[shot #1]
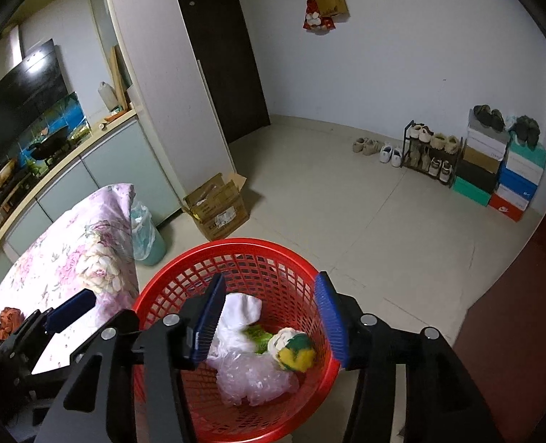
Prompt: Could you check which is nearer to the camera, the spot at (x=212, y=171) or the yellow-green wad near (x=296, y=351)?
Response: the yellow-green wad near (x=296, y=351)

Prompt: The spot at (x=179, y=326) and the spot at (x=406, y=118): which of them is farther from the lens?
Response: the spot at (x=406, y=118)

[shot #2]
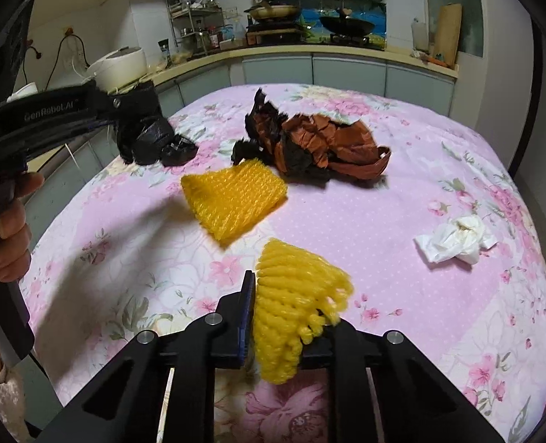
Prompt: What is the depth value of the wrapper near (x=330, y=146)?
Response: 18.0 cm

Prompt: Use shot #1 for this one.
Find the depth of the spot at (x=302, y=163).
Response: 156.4 cm

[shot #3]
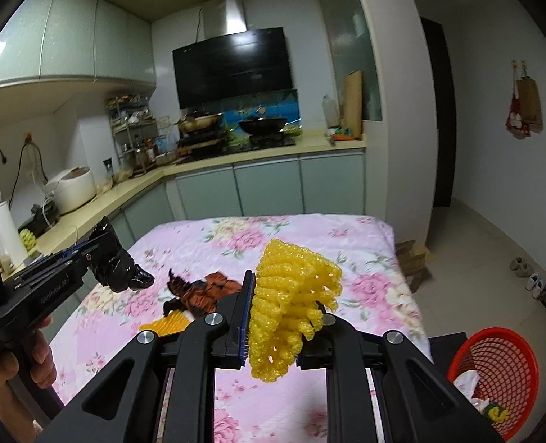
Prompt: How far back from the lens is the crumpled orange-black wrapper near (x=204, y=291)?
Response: 30.7 cm

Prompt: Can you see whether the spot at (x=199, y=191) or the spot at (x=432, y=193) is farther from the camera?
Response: the spot at (x=199, y=191)

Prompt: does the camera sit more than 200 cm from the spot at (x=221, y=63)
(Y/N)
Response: N

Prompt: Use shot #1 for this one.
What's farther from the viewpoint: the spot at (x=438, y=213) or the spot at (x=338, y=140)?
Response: the spot at (x=338, y=140)

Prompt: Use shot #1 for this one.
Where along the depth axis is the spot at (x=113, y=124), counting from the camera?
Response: 85.1 cm

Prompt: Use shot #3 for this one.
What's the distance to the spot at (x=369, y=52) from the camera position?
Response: 75.3 cm

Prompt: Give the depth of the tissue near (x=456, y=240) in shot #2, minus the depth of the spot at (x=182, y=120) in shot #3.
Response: -112.0 cm

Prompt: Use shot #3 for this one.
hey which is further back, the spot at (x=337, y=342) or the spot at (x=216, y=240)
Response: the spot at (x=216, y=240)

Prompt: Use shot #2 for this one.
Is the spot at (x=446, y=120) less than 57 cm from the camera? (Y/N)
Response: Y

